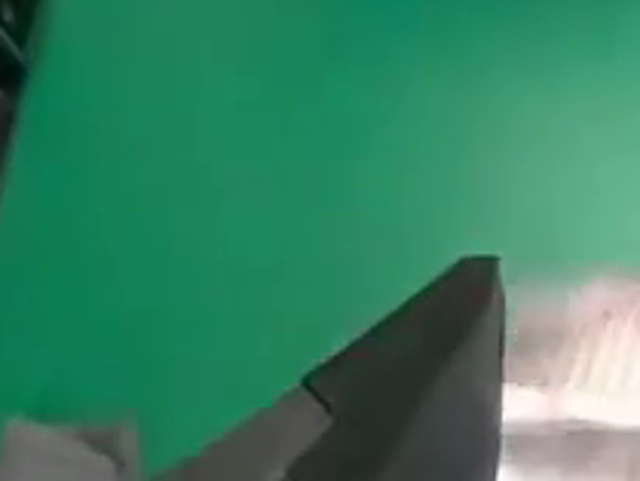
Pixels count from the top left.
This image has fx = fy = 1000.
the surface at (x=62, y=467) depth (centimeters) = 39.0
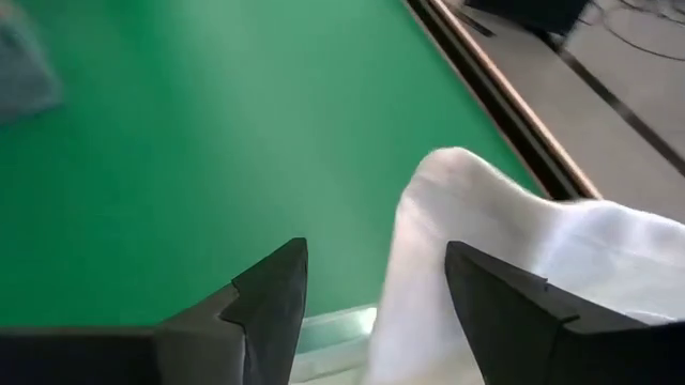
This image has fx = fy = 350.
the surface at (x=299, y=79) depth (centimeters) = 39.0
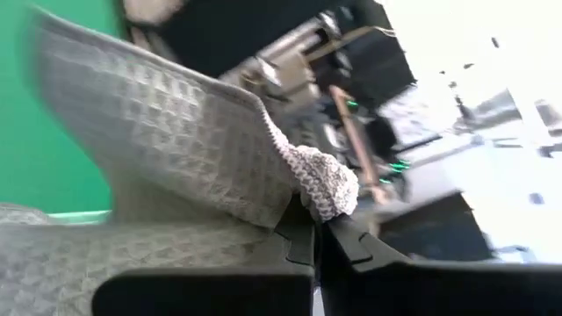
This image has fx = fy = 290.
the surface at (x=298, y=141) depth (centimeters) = 241.0
